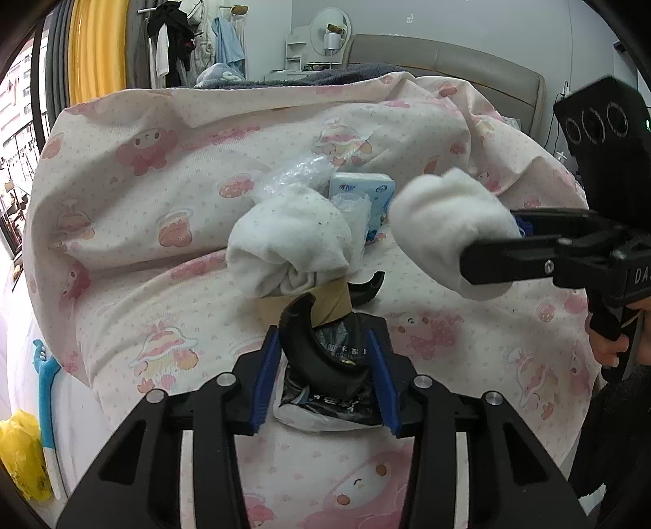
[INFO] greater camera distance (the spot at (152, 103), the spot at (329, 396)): The spot at (152, 103)
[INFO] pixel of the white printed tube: Not in the image
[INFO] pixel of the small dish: No small dish visible
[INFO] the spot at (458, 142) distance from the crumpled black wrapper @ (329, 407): 324 mm
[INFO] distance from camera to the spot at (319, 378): 103 mm
